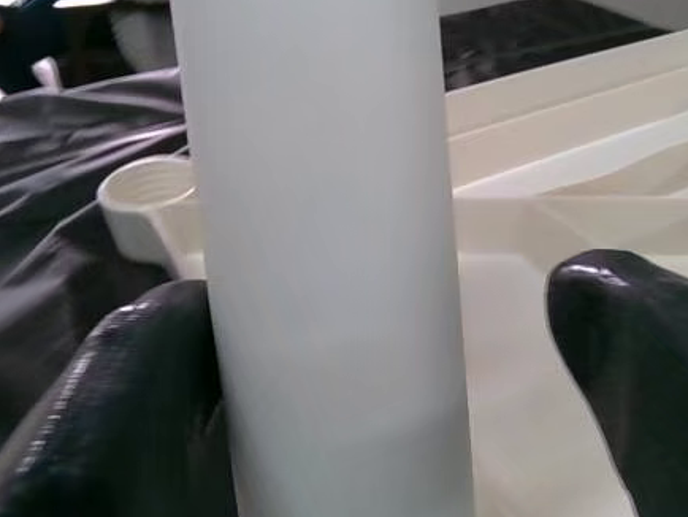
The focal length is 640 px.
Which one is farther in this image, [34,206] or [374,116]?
[34,206]

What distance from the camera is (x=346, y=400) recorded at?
82mm

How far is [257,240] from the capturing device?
0.266 feet

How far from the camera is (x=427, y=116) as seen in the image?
0.081m

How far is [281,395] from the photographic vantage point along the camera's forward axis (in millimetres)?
83

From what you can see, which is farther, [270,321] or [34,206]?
[34,206]

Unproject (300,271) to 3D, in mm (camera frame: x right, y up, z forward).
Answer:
(-5, -2, 80)

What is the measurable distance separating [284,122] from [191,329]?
30 mm

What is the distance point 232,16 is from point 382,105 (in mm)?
21

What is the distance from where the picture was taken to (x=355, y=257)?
79 mm

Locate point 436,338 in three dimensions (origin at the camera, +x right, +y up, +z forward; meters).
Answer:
(0.012, -0.011, 0.086)

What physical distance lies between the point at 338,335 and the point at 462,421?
0.026 m

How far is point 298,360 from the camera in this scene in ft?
0.267

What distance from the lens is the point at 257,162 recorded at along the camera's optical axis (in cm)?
7.9

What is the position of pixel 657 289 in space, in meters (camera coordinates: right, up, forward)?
(0.039, -0.004, 0.079)

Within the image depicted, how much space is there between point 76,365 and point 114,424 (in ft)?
0.044

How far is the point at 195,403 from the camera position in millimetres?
82

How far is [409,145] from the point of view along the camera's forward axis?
0.080 metres

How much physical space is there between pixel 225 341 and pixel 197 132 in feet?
0.094

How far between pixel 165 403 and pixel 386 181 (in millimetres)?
37
